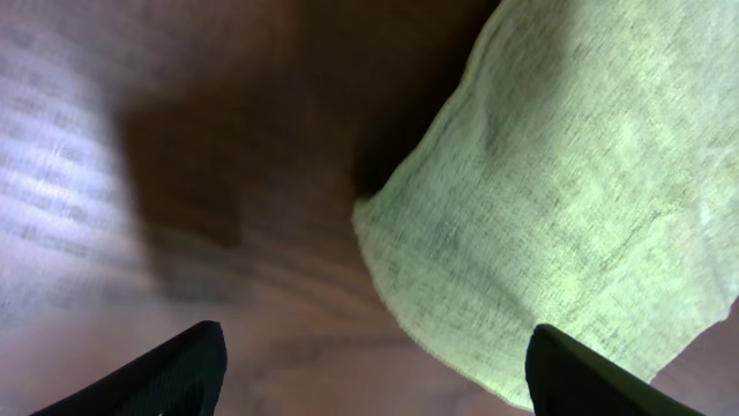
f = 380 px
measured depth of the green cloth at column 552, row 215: 17 cm.
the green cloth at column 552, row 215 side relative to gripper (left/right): Right.
